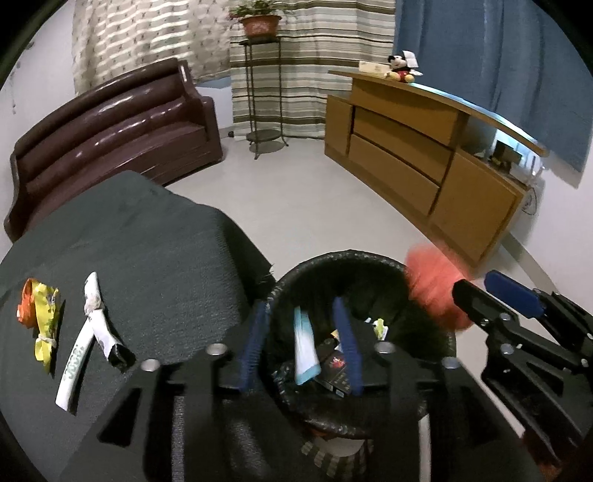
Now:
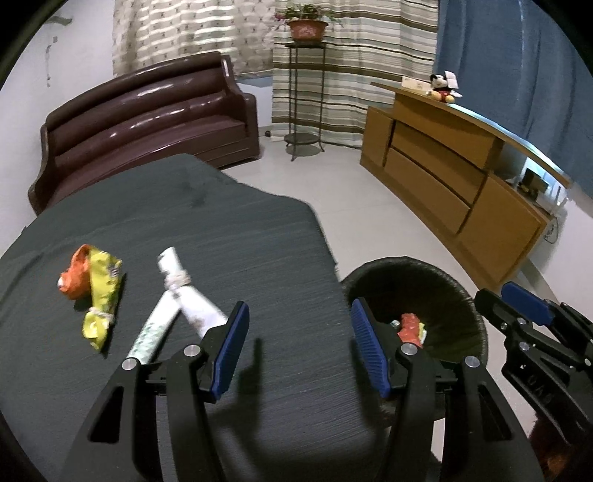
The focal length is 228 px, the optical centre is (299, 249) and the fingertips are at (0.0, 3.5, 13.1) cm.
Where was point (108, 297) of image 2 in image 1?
[49, 324]
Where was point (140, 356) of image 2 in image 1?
[68, 375]
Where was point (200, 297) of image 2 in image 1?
[103, 321]
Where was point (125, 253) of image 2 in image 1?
[65, 280]
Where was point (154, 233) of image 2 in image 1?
[89, 258]
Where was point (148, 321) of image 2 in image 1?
[75, 343]
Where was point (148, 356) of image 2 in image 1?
[74, 374]
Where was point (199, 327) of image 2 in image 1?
[103, 347]
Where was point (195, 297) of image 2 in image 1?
[100, 321]
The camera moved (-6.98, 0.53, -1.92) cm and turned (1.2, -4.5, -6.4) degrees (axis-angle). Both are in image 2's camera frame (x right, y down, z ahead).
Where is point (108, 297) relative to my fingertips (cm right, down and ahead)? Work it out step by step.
Same point in image 1: (49, 324)
Lens distortion: too large to triangulate
Estimated depth ≈ 13.9 cm
Right of the camera ≈ -16.2 cm
Down from the camera ≈ 4.1 cm
Offset = (right, down, depth) − fingertips = (-16.2, 4.1, 13.9) − (0.0, 3.5, 13.1) = (-16.2, 0.6, 0.8) cm
Between the fingers? no
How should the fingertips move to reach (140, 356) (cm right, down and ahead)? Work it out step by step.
Same point in image 1: (68, 375)
Lens distortion: too large to triangulate
Estimated depth ≈ 11.1 cm
Right of the camera ≈ -10.5 cm
Down from the camera ≈ 7.1 cm
Offset = (right, down, depth) − fingertips = (-10.5, 7.1, 11.1) − (0.0, 3.5, 13.1) = (-10.5, 3.6, -2.0) cm
Between the fingers? no
